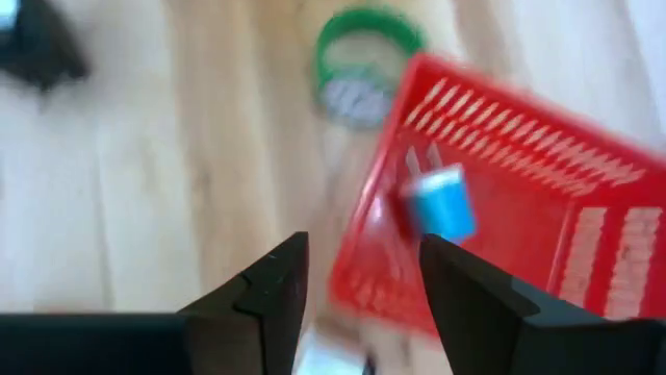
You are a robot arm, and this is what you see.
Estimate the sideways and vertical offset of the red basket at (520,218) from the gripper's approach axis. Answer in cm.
Right 10.4 cm and down 3.3 cm

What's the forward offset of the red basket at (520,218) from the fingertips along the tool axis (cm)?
8.9 cm

